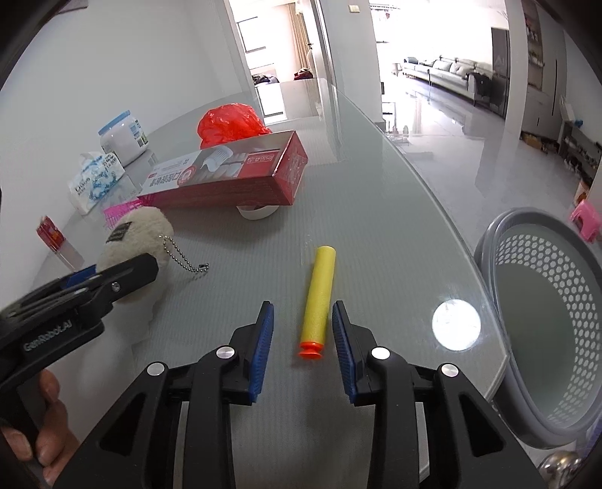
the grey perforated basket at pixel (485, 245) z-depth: 16.0 centimetres
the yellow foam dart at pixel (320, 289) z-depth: 13.3 centimetres
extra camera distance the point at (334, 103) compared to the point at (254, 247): 23.7 centimetres
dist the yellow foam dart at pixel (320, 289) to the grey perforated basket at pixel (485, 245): 16.0 centimetres
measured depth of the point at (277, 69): 415.5 centimetres
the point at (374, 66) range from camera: 150.0 centimetres
